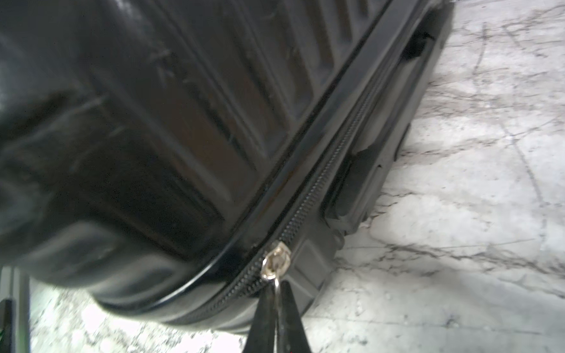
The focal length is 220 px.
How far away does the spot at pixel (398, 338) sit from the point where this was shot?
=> The spot at pixel (398, 338) sits about 5.9 in away.
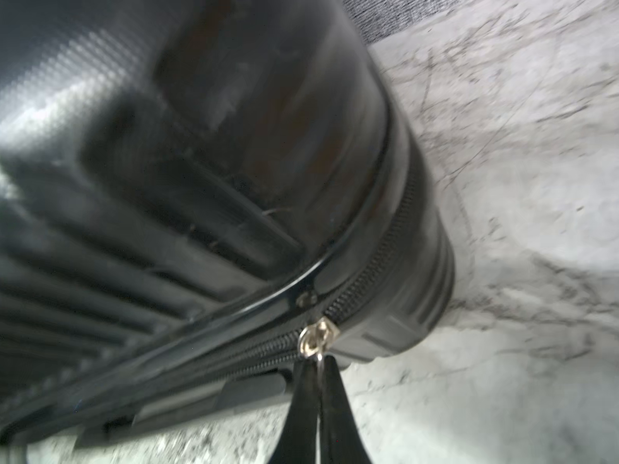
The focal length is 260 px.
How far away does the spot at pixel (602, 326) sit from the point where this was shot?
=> The spot at pixel (602, 326) sits about 5.1 in away.
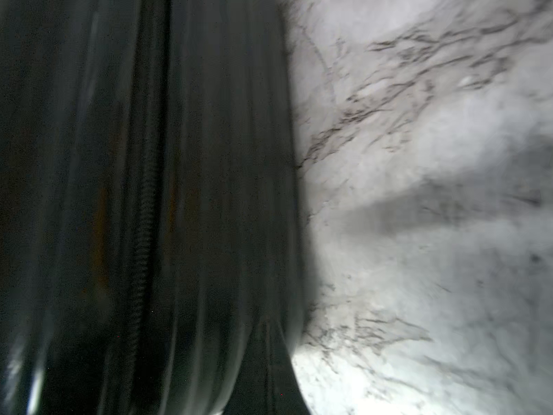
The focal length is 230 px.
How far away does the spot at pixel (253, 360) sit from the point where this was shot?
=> The spot at pixel (253, 360) sits about 2.9 in away.
